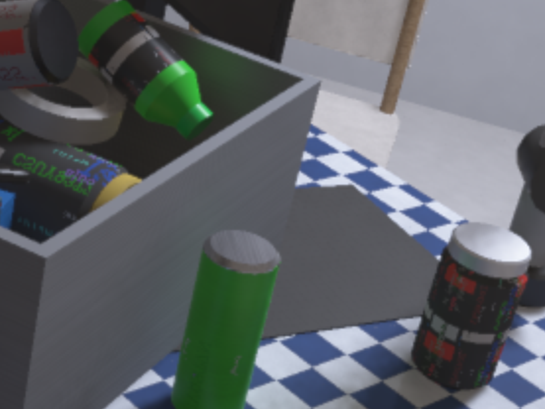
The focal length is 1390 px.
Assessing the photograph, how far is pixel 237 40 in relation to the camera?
1279 millimetres

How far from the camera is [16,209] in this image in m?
1.072

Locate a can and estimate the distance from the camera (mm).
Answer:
(225, 327), 932 mm

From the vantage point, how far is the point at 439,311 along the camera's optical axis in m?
1.061

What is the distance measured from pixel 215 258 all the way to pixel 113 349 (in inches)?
3.74

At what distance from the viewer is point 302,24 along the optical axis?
2.548m

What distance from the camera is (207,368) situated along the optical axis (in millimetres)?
948

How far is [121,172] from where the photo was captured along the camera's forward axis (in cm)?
108.9

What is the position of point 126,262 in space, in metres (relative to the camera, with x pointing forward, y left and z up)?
(0.902, 0.094, -0.038)

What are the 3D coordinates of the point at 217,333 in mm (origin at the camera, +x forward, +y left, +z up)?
(935, 37, -87)

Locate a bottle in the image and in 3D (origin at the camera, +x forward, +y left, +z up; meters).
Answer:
(144, 69), at (1.115, 0.102, 0.107)

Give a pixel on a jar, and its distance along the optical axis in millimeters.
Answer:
[471,305], 1044 millimeters

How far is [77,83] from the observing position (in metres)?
1.175

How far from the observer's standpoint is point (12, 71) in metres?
1.043
